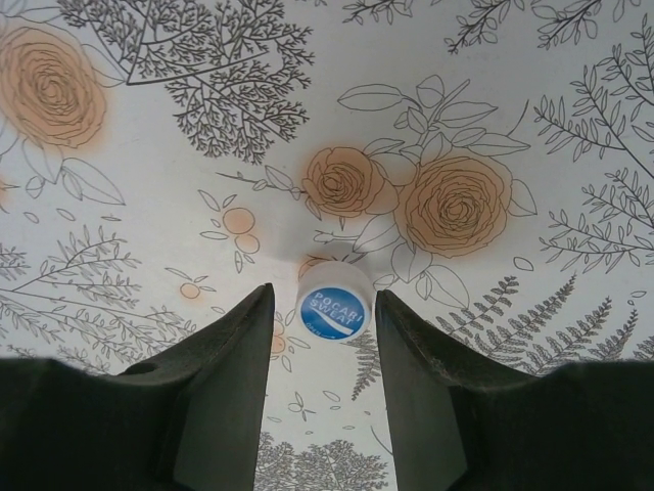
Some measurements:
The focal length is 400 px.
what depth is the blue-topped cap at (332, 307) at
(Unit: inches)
~5.7 in
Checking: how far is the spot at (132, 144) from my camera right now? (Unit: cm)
~14.4 cm
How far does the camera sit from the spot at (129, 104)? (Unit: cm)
~13.7 cm
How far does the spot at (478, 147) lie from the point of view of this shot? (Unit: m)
~0.133 m
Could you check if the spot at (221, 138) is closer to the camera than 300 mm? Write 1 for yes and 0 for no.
1
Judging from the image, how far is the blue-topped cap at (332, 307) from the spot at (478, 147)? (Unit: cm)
~7.4 cm
